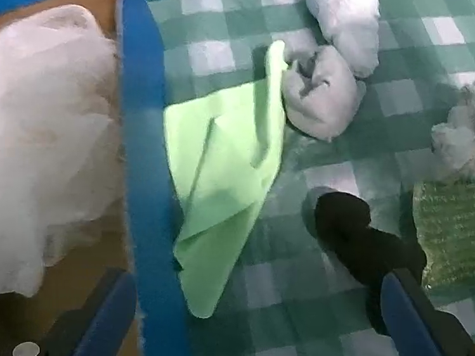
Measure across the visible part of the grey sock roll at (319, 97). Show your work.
Real span ≈ 5.4 cm
Edge pixels: (288, 118), (353, 75)
Span in pixels = sqrt((353 - 288)^2 + (118 - 75)^2) = 78 px
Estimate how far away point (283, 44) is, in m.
0.27
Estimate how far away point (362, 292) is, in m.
0.25
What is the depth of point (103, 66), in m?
0.18
